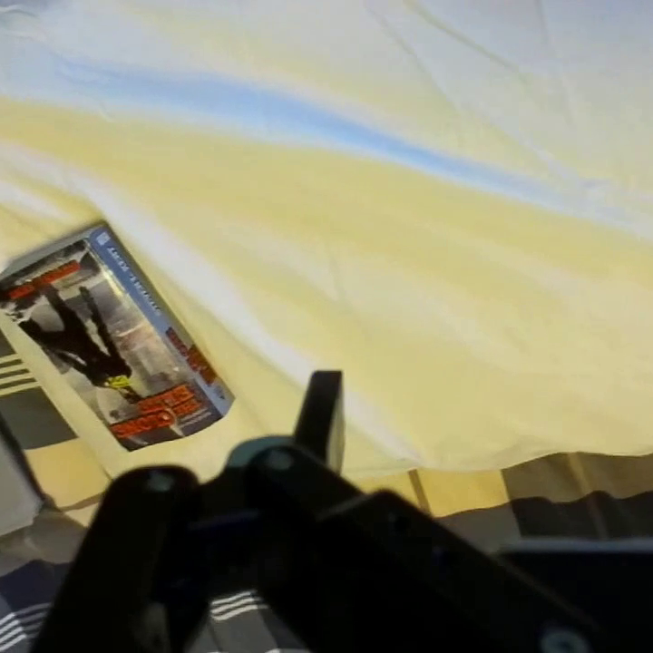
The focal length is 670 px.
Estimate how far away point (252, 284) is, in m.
0.468
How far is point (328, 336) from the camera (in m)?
0.473
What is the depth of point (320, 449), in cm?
12.6
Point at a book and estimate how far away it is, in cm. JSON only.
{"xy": [75, 293], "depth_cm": 48.1}
